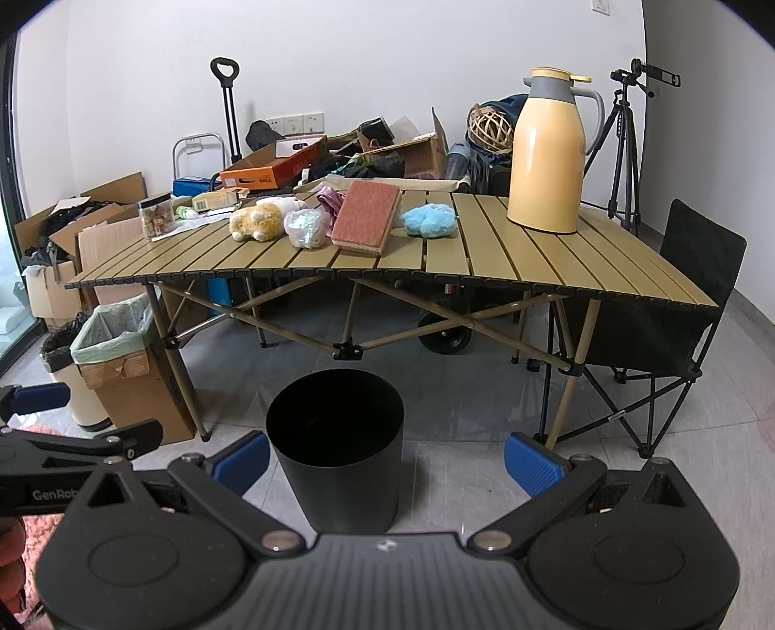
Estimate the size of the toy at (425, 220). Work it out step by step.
Physical size ≈ 8.3 cm
Edges: (402, 222), (456, 219)
Size in the image = √((456 − 402)² + (222 − 219)²) = 54 px
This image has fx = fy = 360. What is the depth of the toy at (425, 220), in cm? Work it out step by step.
Depth = focal length × physical size ÷ size in the image = 360 × 8.3 ÷ 54 = 55.3 cm
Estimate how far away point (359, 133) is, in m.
1.06
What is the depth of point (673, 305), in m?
0.39
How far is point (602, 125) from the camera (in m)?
0.46
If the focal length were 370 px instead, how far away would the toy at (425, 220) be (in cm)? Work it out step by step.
Depth = focal length × physical size ÷ size in the image = 370 × 8.3 ÷ 54 = 56.9 cm
